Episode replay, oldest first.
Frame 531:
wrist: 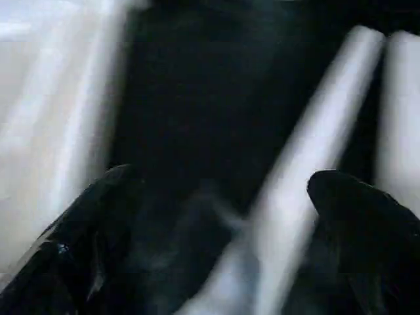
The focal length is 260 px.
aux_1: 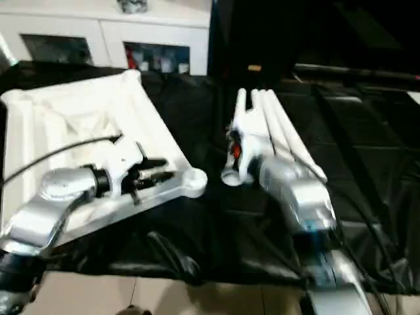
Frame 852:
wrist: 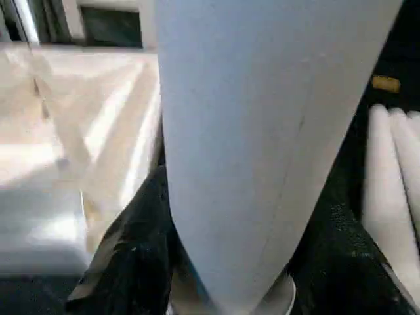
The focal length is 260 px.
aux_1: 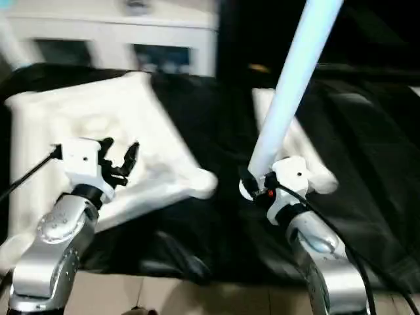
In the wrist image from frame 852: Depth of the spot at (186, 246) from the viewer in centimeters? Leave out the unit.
7

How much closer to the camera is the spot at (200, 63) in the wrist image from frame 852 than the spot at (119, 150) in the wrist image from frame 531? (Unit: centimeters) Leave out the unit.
18

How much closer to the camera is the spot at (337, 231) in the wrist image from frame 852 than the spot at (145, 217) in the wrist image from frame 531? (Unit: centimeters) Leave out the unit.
13

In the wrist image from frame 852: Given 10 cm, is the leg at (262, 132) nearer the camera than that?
Yes.

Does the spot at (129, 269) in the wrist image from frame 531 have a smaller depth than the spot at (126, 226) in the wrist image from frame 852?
No.

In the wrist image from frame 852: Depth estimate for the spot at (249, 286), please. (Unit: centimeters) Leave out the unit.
7

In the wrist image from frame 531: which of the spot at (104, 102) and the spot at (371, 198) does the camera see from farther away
spot at (104, 102)

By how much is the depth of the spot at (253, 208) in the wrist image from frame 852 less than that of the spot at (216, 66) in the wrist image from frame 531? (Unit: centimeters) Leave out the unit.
26

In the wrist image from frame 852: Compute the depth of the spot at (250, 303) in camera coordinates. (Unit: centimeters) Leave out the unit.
8

